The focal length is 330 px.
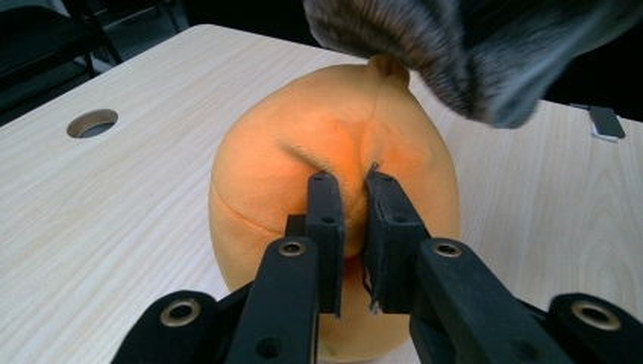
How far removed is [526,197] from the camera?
0.257 meters

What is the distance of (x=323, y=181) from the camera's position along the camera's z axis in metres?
0.098

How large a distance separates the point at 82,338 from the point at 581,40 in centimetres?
29.0

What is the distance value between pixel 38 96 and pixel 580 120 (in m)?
1.573

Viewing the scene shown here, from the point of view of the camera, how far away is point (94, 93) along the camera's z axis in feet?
1.256

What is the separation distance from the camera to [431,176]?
0.123 m

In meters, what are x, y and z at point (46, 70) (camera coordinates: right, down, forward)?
(-0.801, -0.325, 0.950)

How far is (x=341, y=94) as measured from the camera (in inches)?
5.04

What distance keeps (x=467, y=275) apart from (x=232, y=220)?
0.255 feet

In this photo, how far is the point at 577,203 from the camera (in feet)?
0.823

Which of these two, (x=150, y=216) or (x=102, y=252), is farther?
(x=150, y=216)

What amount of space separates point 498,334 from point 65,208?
31.6cm

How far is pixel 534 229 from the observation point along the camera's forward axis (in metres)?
0.237

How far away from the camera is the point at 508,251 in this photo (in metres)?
0.226

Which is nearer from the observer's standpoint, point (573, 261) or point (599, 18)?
point (599, 18)

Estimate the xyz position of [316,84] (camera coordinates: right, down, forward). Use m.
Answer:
(-0.002, -0.040, 0.136)

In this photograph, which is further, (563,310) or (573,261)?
(573,261)

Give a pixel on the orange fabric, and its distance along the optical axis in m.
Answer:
(349, 194), 0.099 m
